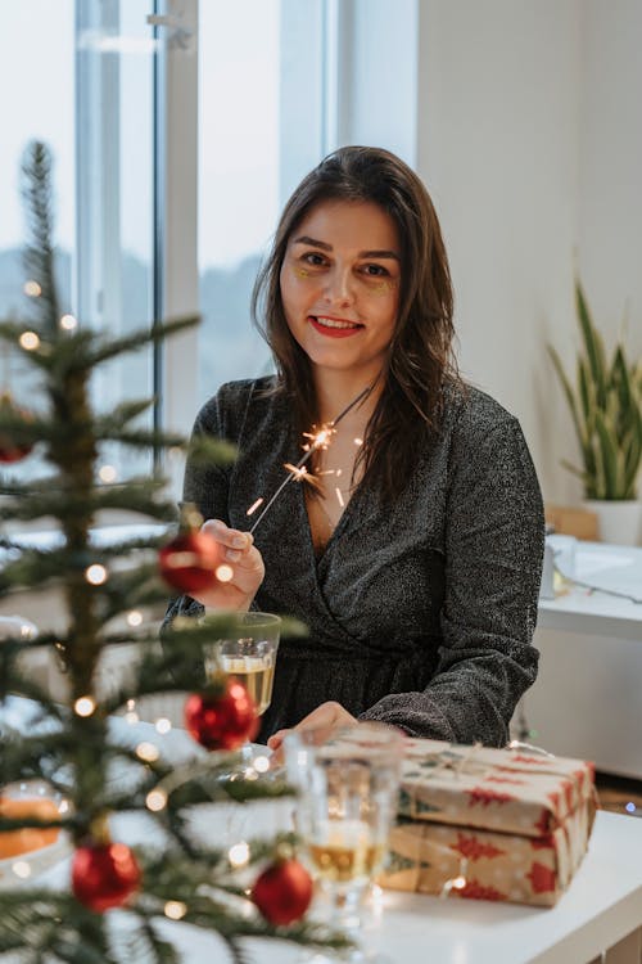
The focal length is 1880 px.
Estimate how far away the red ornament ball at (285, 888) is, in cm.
91.8
